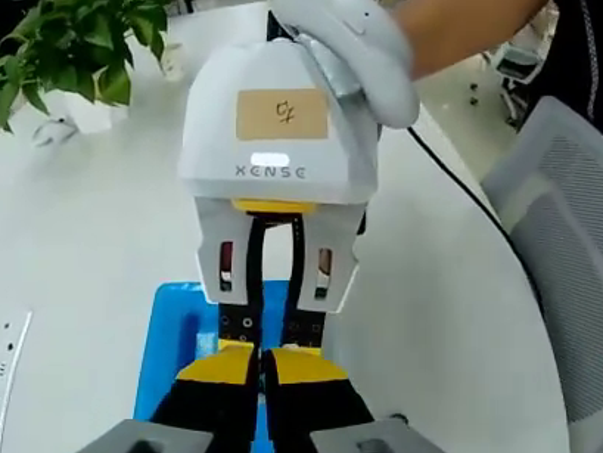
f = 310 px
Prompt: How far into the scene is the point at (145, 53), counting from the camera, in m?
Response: Approximately 0.834 m.

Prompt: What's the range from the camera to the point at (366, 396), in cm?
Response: The depth is 22.4 cm.

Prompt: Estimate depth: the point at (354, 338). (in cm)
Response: Looks like 25.8 cm.

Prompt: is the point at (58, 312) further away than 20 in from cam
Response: No

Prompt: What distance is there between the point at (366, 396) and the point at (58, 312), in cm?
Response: It comes to 32.7 cm.

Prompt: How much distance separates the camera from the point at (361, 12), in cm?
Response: 7.2 cm.

